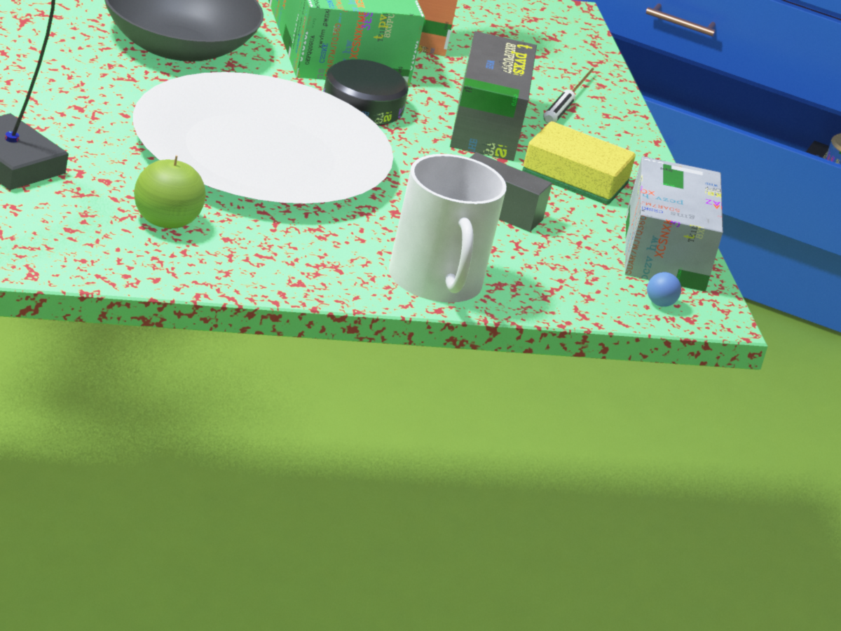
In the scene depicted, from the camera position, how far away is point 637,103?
316.7 centimetres

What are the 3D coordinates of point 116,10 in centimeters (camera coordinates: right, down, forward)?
(-31.4, -31.5, 305.7)

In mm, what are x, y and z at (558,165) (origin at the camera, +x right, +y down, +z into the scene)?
(138, -150, 2958)

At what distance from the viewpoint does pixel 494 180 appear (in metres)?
2.739

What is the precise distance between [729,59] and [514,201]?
1.629 metres

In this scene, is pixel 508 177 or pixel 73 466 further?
pixel 73 466

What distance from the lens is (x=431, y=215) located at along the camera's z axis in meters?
2.689

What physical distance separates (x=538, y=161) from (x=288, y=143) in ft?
0.829

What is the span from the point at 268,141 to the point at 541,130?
0.281 metres

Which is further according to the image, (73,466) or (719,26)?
(719,26)

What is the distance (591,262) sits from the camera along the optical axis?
112.20 inches

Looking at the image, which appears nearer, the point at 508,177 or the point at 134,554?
the point at 508,177

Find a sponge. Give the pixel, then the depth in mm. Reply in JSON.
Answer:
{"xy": [579, 163], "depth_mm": 2948}

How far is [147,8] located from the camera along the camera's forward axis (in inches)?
122.00

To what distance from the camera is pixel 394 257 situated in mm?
2744

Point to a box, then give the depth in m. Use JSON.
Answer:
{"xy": [494, 96], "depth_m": 2.961}

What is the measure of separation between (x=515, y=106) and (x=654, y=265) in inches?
9.63

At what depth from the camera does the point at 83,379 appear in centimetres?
395.2

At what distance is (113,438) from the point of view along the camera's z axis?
384.9 cm
